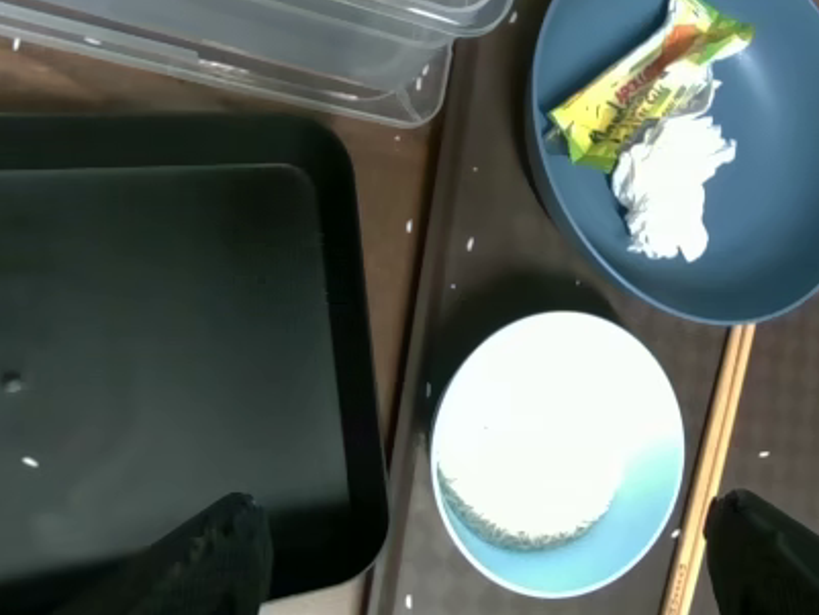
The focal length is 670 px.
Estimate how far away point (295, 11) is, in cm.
24.5
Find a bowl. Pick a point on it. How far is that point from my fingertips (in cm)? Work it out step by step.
Where the fingertips would meet: pixel (475, 528), depth ≈ 9.5 cm
Bowl: pixel (562, 364), depth ≈ 31.4 cm
Forward = object depth - fingertip depth = 31.4 - 9.5 = 21.9 cm
Right of the fingertips ≈ 3.9 cm
Down from the fingertips ≈ 0.0 cm
Straight-line distance = sqrt(forward^2 + right^2 + down^2) = sqrt(21.9^2 + 3.9^2 + 0.0^2) = 22.2 cm
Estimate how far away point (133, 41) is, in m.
0.280
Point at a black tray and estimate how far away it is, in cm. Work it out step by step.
Pixel: (99, 311)
Edge pixels: (106, 117), (106, 566)
Span in pixels = 566 - 117 = 449 px
Physical span ≈ 17.9 cm
Depth = focal length * physical span / span in pixels = 670 * 17.9 / 449 = 26.7 cm
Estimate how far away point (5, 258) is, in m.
0.259
